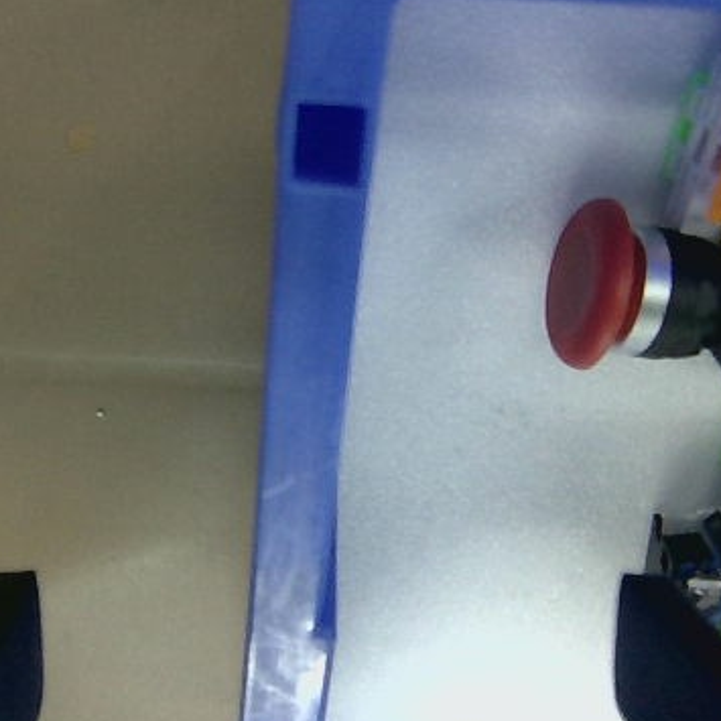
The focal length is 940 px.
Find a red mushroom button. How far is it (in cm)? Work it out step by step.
Pixel: (592, 283)
Edge pixels: (582, 367), (610, 199)
Size in the image = sqrt((610 - 582)**2 + (367 - 199)**2) = 170 px
Real size ~ 3.7 cm
Distance = focal length * real size / size in the image = 940 * 3.7 / 170 = 20.5 cm
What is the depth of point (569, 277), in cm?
21.4
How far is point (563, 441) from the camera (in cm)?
26.3
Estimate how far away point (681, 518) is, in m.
0.261
